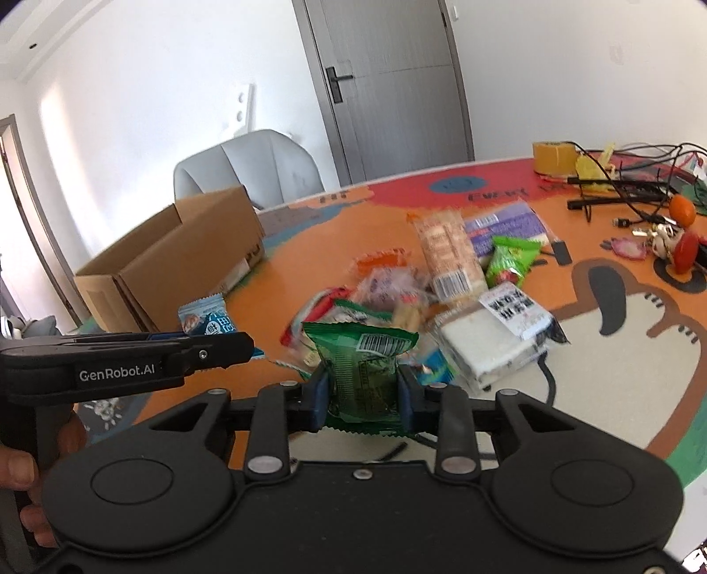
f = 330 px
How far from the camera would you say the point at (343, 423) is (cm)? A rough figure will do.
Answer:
13 cm
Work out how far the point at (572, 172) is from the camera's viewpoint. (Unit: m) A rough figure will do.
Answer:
0.45 m
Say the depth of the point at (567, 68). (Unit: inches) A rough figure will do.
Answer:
28 in
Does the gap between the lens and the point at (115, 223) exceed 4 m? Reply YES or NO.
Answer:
NO
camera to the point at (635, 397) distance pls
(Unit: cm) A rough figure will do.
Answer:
14 cm
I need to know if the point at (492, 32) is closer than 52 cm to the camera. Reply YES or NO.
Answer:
NO
